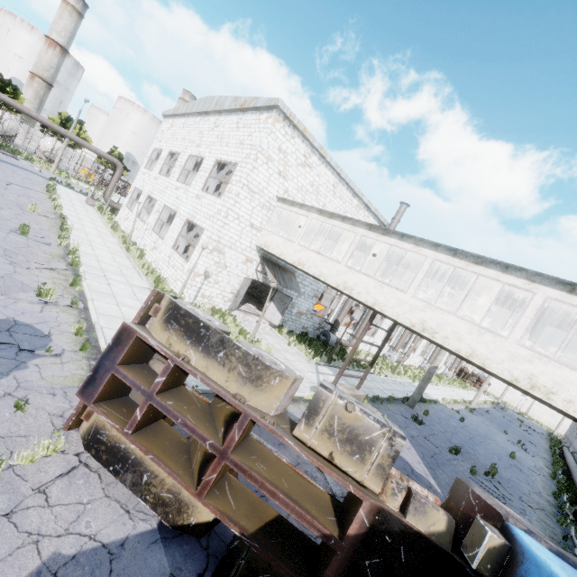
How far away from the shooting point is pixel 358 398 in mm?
13016

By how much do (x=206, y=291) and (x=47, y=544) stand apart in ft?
42.9

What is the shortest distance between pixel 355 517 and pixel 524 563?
1.73 metres

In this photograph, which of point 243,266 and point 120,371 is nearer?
point 120,371

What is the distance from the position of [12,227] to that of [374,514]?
55.8ft

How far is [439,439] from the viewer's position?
51.5 feet

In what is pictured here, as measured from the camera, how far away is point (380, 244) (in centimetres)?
1534

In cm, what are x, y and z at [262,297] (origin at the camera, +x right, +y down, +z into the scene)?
(-224, 82, 2514)

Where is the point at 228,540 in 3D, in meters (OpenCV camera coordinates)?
(-0.98, 4.13, 4.73)

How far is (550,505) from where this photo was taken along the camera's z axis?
14.8 m

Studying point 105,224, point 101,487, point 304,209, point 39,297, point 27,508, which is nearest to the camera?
point 27,508

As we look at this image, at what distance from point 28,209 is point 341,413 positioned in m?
20.7

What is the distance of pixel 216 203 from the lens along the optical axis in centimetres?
1585

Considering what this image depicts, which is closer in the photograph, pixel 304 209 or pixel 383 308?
pixel 383 308

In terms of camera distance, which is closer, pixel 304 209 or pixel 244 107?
pixel 304 209

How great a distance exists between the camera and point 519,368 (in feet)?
25.4

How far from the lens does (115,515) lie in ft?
13.9

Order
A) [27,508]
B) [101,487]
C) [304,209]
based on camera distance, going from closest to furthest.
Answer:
[27,508], [101,487], [304,209]

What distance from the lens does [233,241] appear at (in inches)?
627

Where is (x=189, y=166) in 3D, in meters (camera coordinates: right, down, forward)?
(-10.35, -12.80, 30.23)

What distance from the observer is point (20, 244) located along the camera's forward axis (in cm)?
1147

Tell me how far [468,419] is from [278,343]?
66.1 feet

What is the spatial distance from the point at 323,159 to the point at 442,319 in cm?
1238
